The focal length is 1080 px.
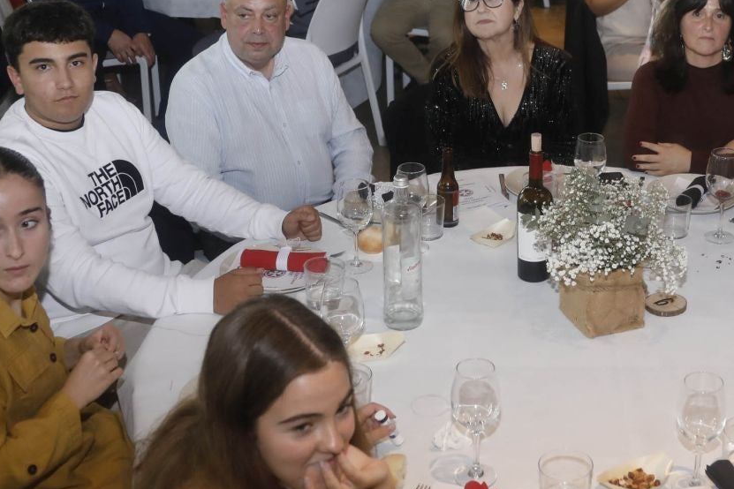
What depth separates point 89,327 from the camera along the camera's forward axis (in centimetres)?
291

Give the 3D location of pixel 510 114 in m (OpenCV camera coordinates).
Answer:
(0.47, -0.43, 3.52)

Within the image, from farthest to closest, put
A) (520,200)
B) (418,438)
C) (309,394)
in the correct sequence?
(520,200) > (418,438) > (309,394)

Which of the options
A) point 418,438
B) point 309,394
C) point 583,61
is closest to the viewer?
point 309,394

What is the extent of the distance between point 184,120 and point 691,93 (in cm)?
162

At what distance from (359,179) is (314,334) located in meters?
1.76

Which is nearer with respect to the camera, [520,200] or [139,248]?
[520,200]

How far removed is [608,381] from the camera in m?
2.10

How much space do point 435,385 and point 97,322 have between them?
3.63ft

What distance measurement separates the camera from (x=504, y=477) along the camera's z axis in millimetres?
1878

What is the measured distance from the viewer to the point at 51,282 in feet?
9.23

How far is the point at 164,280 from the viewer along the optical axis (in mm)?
2570

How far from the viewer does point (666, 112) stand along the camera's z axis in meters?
3.48

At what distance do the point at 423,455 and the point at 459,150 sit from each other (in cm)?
179

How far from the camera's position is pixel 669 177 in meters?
2.97

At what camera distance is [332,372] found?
1.64m

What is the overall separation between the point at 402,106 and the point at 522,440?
6.52 ft

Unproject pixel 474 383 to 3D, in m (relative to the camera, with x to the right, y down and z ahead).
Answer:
(0.19, 0.24, 1.92)

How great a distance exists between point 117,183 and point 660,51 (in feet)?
5.74

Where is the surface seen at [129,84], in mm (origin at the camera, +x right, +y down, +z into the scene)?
(-1424, -987, 6824)

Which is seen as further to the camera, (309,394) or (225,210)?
(225,210)

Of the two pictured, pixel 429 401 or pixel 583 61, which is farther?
pixel 583 61

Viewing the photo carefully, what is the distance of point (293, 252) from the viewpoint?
2604 millimetres
